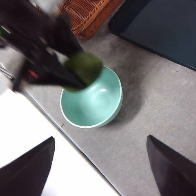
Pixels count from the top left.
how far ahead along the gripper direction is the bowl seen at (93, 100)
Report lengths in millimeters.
roughly 247 mm
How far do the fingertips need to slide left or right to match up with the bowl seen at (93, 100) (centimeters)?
left by 1.4 cm
